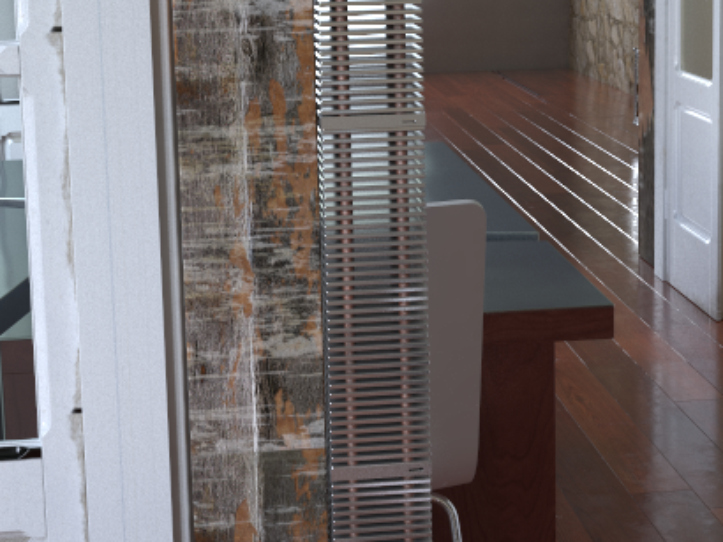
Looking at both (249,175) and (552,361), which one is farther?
(552,361)

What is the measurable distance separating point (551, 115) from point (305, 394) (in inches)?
299

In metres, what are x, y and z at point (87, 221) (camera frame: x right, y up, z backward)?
(-0.30, 0.05, -1.71)

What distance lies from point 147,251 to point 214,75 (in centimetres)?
21

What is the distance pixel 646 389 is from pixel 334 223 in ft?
8.72

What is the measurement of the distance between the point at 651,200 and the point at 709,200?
64 cm

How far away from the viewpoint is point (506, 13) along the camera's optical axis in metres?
11.4

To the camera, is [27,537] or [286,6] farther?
[27,537]

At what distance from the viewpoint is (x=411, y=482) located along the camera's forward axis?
5.86ft

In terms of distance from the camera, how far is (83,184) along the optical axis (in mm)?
1700

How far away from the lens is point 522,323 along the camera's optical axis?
2555 mm

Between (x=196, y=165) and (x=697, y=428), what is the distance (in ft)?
8.20

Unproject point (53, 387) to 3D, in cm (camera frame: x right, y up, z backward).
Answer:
(-34, -13, -176)

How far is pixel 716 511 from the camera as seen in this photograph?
3.42 m

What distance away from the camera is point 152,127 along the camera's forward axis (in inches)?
66.7

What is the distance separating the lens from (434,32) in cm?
1142

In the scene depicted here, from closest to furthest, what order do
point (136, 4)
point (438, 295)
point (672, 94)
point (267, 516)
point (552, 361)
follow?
point (136, 4)
point (267, 516)
point (438, 295)
point (552, 361)
point (672, 94)

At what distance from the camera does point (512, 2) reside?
37.5 feet

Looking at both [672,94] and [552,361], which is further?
[672,94]

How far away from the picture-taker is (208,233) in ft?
5.63

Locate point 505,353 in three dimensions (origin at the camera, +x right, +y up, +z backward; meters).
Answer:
(0.28, -0.16, -3.03)

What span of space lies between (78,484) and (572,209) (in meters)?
4.92

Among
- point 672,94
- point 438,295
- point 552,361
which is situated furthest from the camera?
point 672,94
